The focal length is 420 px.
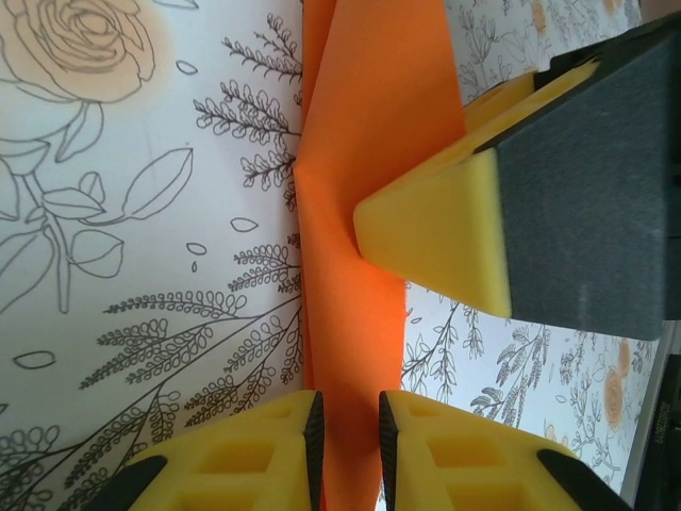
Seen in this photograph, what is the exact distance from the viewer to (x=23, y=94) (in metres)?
0.071

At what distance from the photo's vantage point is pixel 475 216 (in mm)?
82

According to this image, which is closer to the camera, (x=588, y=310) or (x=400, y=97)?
(x=588, y=310)

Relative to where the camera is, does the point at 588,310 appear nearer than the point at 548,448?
No

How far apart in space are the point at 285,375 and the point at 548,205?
0.071m

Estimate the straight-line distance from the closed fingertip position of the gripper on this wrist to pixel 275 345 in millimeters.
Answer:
24

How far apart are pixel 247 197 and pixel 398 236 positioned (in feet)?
0.123

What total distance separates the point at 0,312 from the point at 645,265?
0.118 meters

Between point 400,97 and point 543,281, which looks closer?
point 543,281

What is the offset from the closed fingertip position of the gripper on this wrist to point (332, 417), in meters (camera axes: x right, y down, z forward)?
(-0.005, 0.006, 0.011)

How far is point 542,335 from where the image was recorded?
0.208 meters

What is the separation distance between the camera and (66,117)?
0.247ft

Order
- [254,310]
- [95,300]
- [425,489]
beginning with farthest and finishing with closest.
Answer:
1. [254,310]
2. [95,300]
3. [425,489]

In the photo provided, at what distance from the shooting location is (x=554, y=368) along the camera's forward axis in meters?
0.216

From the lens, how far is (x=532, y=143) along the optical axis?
2.98 inches

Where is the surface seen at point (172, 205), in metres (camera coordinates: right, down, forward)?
(-0.036, -0.011, 0.088)

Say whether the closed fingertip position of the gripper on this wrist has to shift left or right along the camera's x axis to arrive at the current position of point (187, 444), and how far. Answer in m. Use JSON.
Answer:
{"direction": "left", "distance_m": 0.027}

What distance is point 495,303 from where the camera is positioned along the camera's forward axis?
3.35 inches

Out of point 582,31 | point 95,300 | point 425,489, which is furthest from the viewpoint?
point 582,31

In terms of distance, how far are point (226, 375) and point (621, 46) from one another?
0.355ft

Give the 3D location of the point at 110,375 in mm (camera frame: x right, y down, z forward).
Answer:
(-44, 22, 77)

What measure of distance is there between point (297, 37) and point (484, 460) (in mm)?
111

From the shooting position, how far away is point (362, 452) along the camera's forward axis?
107mm

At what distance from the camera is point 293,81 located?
4.42 inches

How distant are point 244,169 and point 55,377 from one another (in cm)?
5.7

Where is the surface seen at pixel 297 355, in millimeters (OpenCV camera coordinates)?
(-12, 25, 106)

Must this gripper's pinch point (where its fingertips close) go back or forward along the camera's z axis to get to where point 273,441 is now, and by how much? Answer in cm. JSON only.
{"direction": "back", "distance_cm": 2.5}
